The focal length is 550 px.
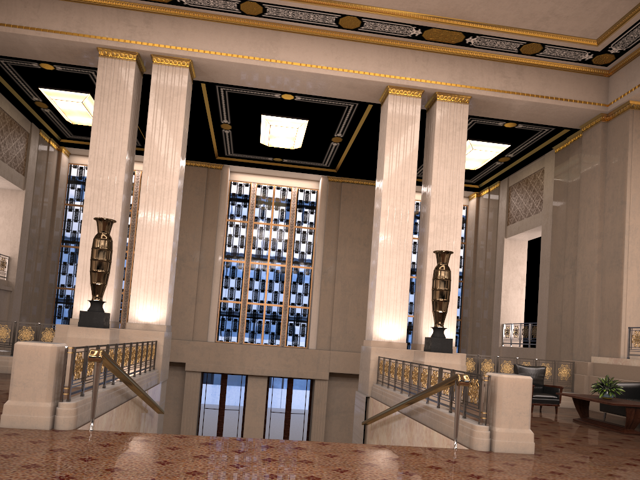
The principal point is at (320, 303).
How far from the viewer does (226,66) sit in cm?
1106

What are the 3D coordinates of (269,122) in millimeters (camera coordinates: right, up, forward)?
(-1278, 4540, 13811)

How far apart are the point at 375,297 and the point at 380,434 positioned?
9.32ft

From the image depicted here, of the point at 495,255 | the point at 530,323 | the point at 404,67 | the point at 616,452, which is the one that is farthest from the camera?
the point at 495,255

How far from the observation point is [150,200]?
35.0ft

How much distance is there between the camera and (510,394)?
5827 mm

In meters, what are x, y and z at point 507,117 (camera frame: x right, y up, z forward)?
(4.25, 4.21, 12.50)

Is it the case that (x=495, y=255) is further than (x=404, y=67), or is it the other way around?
(x=495, y=255)

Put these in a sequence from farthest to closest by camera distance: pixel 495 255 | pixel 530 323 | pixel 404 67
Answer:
pixel 495 255 > pixel 530 323 > pixel 404 67

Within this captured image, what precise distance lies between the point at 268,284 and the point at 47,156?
7.59 meters

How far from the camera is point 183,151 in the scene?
436 inches

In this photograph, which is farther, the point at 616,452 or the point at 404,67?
the point at 404,67

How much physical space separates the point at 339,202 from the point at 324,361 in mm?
5197

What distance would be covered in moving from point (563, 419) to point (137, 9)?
1087 cm

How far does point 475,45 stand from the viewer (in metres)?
11.2

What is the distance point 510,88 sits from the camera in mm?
11556

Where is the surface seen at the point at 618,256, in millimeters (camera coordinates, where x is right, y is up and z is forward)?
(6107, 955, 11268)

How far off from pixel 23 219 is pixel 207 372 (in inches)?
267

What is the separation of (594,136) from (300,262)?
9.42m

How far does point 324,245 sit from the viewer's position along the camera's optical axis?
17.9 metres

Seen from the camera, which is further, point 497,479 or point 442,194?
point 442,194

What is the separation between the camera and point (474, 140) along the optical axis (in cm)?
1431

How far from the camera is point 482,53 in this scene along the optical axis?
37.6 feet
